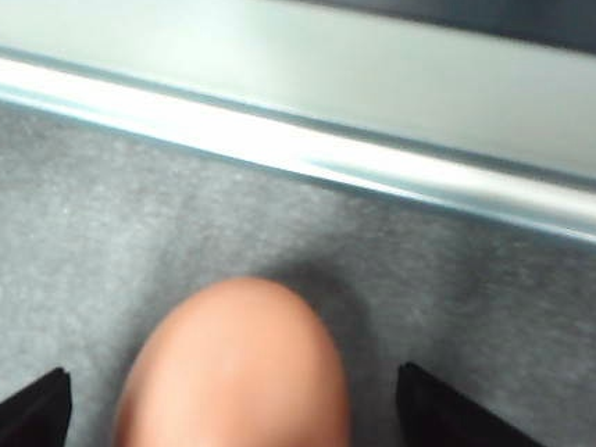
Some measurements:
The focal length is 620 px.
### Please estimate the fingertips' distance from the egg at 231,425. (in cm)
About 1.9 centimetres.

